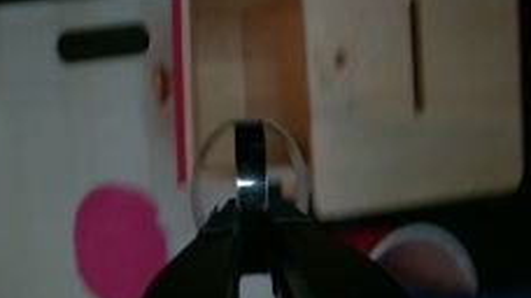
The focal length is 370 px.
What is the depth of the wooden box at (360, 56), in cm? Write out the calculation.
Physical size ≈ 24.5 cm
Edges: (174, 64), (519, 51)
Apparent size = √((519 − 174)² + (64 − 51)²) = 345 px
Depth = focal length × physical size ÷ apparent size = 370 × 24.5 ÷ 345 = 26.3 cm
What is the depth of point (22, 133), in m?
0.314
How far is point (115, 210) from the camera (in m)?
0.323
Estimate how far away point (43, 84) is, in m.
0.313
